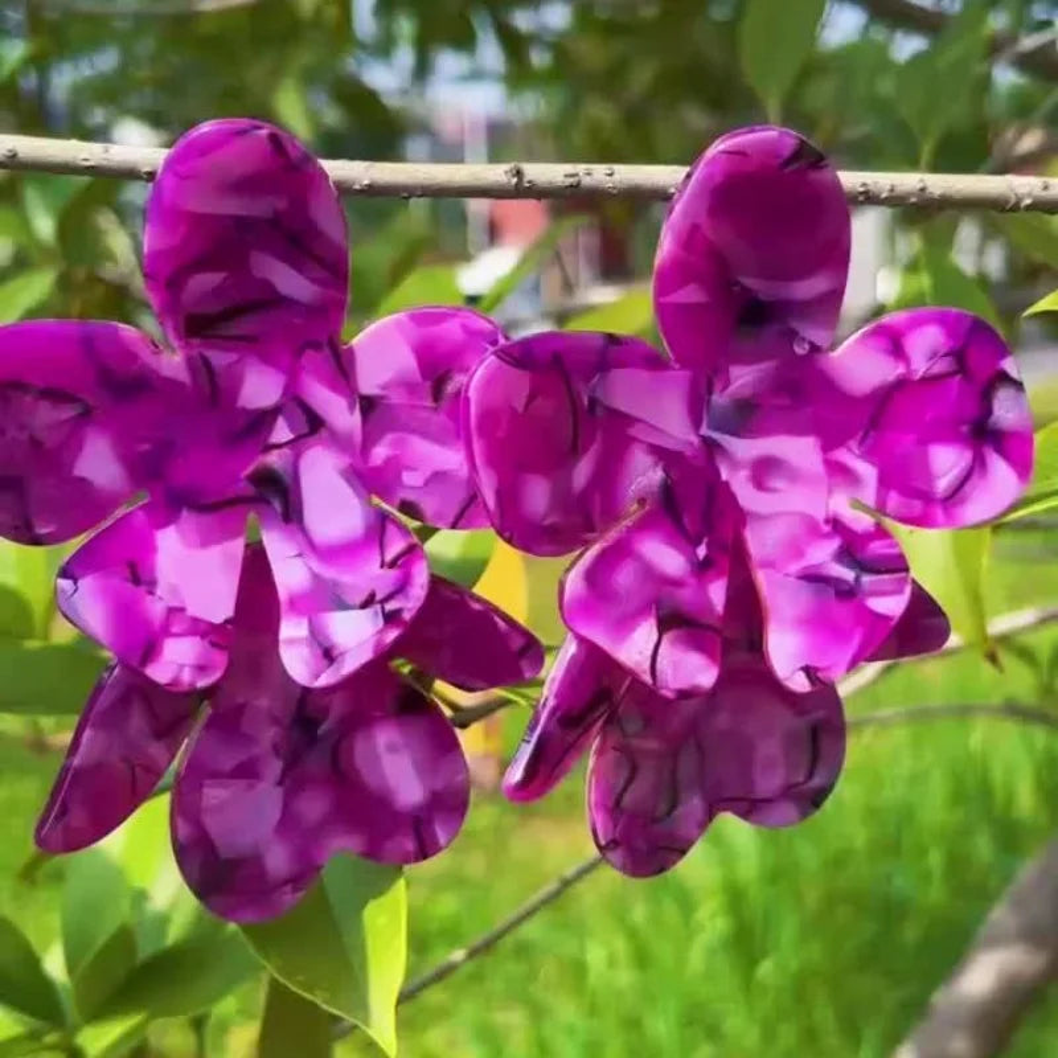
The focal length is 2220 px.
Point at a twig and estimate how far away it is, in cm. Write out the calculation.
Position in the image: (491, 935)
Endpoints: (335, 1036), (602, 858)
Span in the image = sqrt((602 - 335)**2 + (1036 - 858)**2) = 321 px
Real span ~ 5.0 cm
Depth = focal length * real span / span in the image = 2220 * 5.0 / 321 = 34.6 cm
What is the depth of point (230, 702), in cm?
20.1
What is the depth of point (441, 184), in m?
0.193
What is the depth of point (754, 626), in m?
0.199
